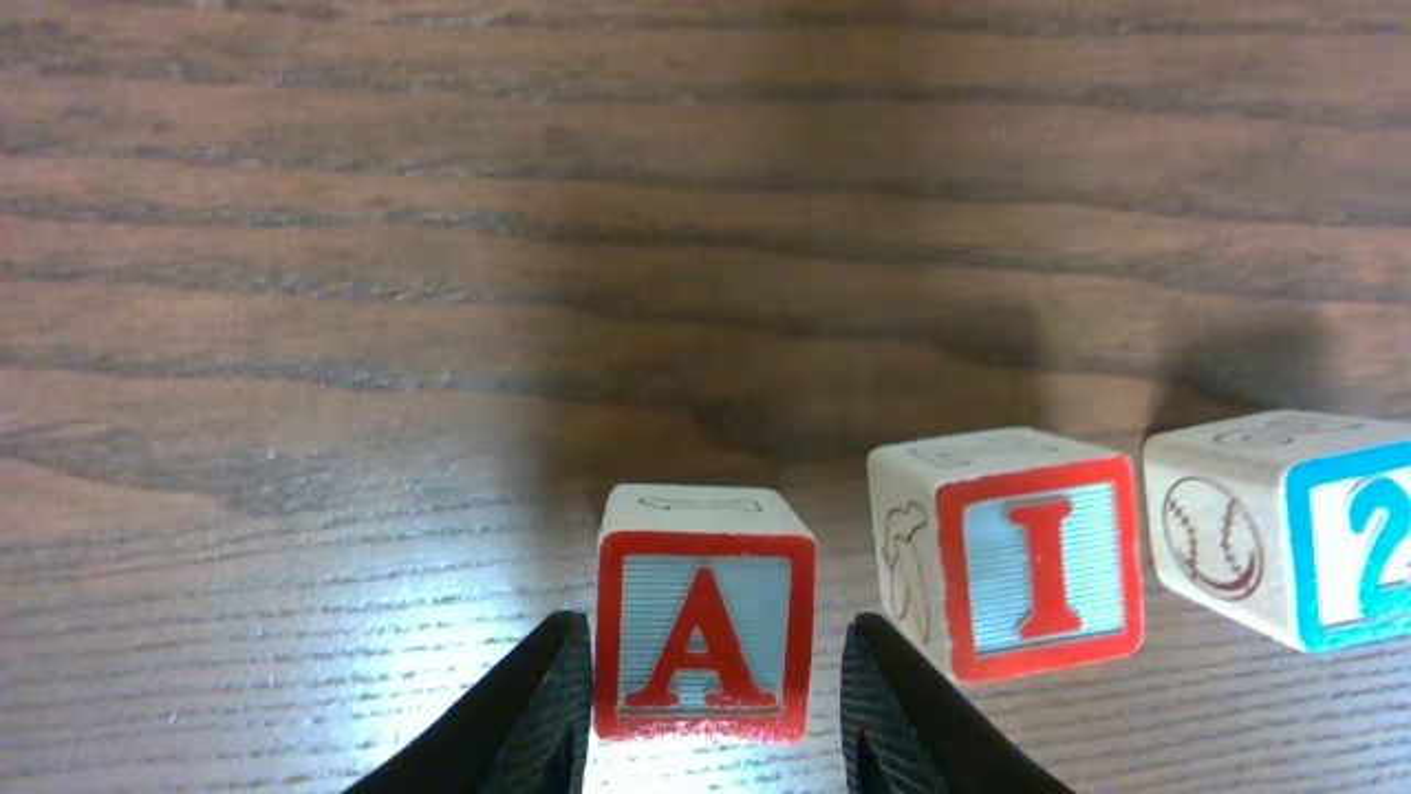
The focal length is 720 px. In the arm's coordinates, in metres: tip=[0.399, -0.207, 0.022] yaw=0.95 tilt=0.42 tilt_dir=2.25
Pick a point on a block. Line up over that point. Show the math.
Block: pixel (708, 550)
Spot straight below the gripper: (703, 651)
Offset right in the image ≈ 0.000 m
Offset up in the image ≈ 0.015 m
Image right, in the arm's axes = (cos(yaw), sin(yaw)) = (cos(0.95), sin(0.95)) = (0.582, 0.813)
Image up, in the arm's axes = (-sin(yaw), cos(yaw)) = (-0.813, 0.582)
Move = offset right × image right + offset up × image up = 0.000 × (0.582, 0.813) + 0.015 × (-0.813, 0.582) = (-0.012, 0.009) m
Goal = tip + move = (0.399, -0.207) + (-0.012, 0.009) = (0.387, -0.198) m
Distance to move = √((-0.012)² + 0.009²) = 0.015 m
Lined up already (within 0.02 m)? 0.015 < 0.02, so yes
